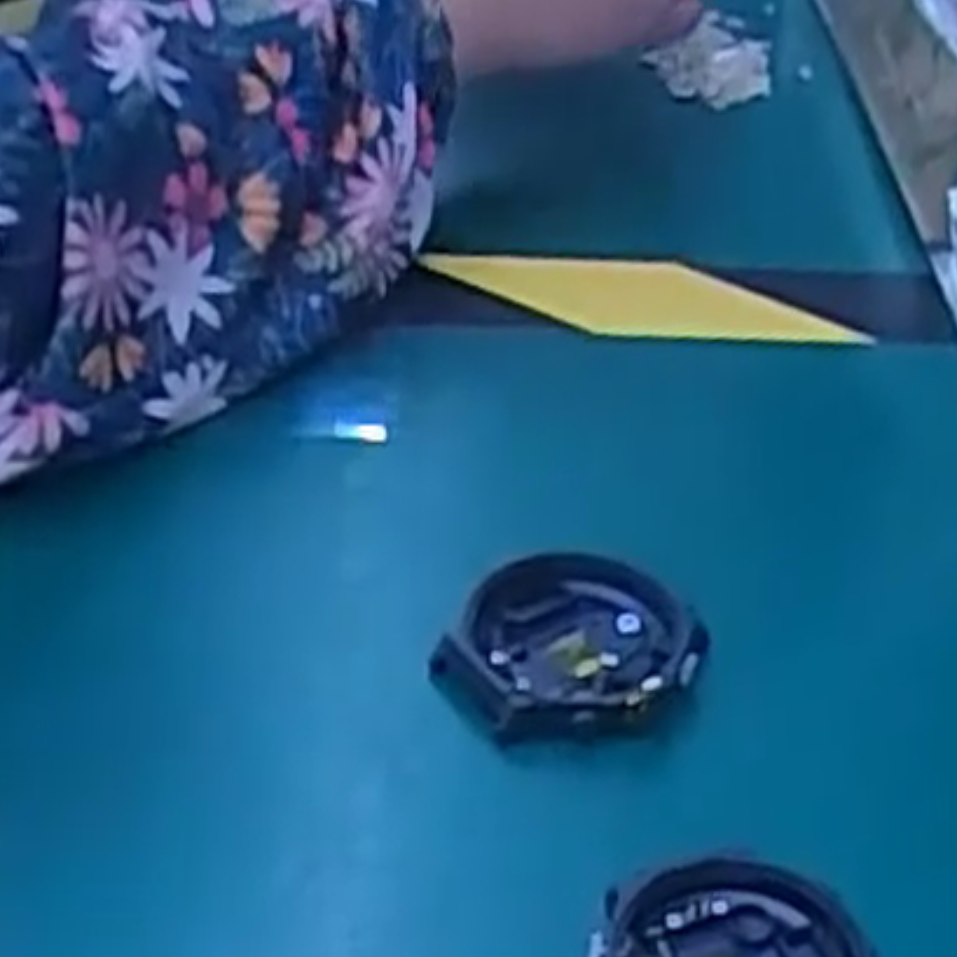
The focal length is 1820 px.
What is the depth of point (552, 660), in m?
0.386
